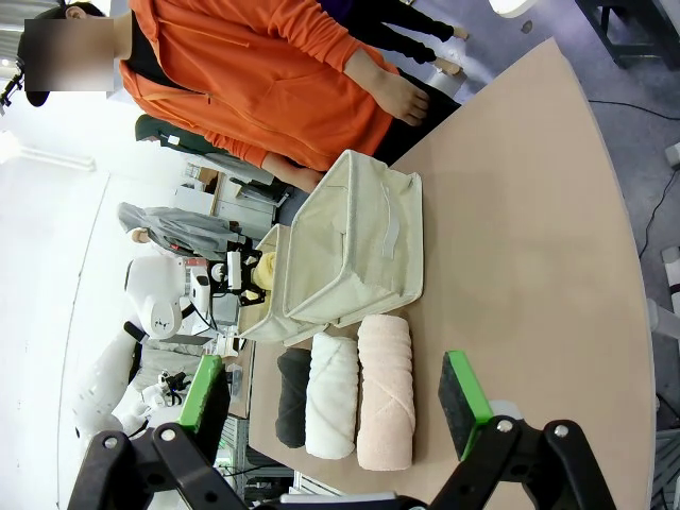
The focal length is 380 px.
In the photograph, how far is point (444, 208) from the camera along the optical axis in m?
0.55

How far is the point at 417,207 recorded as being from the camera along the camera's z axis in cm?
58.9

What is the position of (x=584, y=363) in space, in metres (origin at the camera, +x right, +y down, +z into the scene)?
(0.230, 0.095, 0.306)

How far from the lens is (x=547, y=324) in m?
0.36

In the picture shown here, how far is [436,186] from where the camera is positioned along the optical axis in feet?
1.89

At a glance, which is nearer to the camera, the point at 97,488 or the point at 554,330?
the point at 97,488

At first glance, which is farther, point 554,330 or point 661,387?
point 661,387

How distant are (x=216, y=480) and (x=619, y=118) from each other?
4.932 ft

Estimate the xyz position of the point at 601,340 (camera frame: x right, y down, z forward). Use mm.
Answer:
(241, 72, 296)

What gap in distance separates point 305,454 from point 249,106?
729 millimetres

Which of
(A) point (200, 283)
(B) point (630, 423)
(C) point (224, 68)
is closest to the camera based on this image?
(B) point (630, 423)

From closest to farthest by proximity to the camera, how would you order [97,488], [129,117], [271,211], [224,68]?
[97,488]
[224,68]
[129,117]
[271,211]

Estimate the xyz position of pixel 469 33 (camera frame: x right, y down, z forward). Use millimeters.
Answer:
(743, -1337, 1892)

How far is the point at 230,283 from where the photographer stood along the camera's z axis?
0.77 metres

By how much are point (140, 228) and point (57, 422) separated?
305.4 centimetres

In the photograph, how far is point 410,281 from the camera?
55.0cm

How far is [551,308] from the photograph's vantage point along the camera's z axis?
35.7 centimetres

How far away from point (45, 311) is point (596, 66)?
18.289ft

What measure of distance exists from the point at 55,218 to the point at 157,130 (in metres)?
3.02

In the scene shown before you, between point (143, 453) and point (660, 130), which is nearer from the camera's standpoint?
point (143, 453)

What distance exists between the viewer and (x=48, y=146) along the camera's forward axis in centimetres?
389.4

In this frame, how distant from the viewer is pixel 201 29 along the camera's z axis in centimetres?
55.7

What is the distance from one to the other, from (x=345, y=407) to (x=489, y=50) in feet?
6.29
